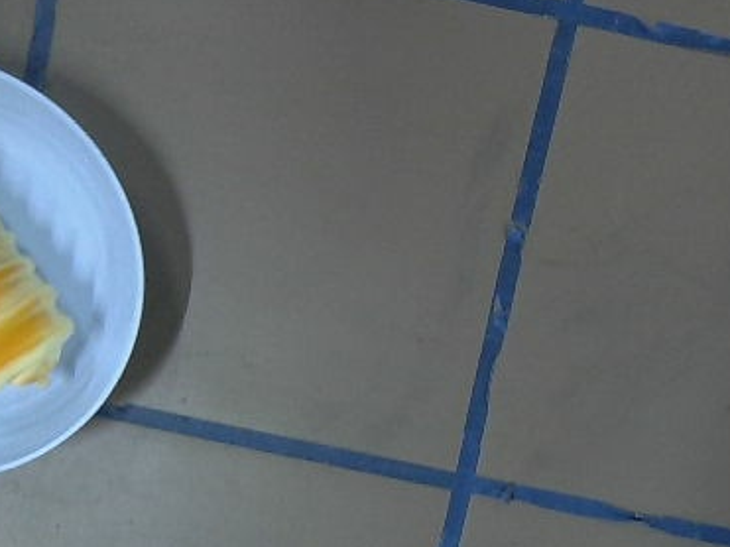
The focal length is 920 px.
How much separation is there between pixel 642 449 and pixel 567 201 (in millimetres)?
132

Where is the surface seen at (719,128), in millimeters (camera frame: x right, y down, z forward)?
(173, -71, 442)

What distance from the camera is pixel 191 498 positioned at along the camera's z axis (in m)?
0.47

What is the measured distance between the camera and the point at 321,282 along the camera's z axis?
462 mm

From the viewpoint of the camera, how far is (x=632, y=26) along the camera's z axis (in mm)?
443

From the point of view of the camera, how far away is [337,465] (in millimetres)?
466

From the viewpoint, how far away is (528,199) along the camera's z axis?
1.479ft

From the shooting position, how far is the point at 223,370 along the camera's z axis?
469 millimetres

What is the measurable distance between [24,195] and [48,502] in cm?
15.6

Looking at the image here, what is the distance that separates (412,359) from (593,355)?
92 mm

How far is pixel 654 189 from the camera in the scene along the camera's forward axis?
0.45 m

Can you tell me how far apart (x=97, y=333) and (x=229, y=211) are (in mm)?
88

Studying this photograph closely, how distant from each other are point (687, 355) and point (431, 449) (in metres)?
0.14

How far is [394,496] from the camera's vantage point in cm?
46.4

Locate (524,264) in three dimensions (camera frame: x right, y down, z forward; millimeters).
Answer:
(79, -5, 453)

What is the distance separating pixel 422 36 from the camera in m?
0.45

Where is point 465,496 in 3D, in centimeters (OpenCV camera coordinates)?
(5.1, 11.5, 46.2)

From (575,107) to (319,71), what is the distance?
0.12 metres
